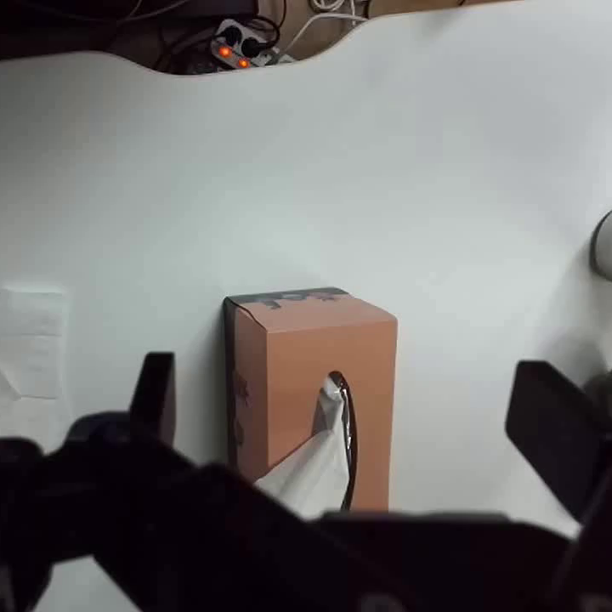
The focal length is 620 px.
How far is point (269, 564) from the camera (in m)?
0.077
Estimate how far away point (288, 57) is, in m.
0.567
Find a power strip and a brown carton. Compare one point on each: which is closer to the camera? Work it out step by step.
Power strip: pixel (235, 39), depth ~ 55.6 cm
Brown carton: pixel (306, 334), depth ~ 49.3 cm
Depths: 49.3 < 55.6
Closer to the camera: brown carton
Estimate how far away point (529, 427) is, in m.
0.151
